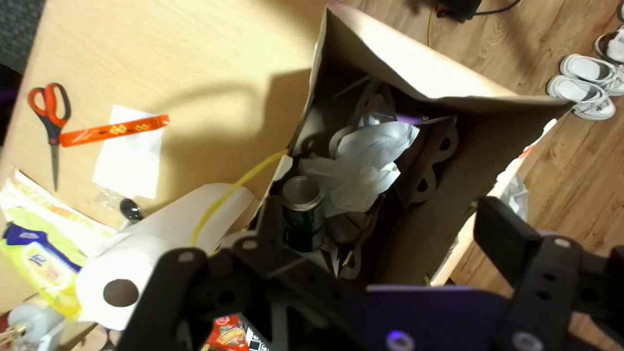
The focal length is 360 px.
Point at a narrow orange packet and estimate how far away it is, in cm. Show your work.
Position in the image: (105, 133)
Edges: (59, 141), (168, 120)
Size in the image = sqrt((168 - 59)^2 + (141 - 120)^2) = 111 px
Actual size ≈ 21.9 cm
Depth = focal length * actual size / size in the image = 360 * 21.9 / 111 = 71.0 cm
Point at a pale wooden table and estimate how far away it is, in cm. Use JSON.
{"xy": [219, 48], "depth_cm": 63.8}
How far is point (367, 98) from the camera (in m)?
0.476
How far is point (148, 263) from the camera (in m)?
0.425
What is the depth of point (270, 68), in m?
0.639
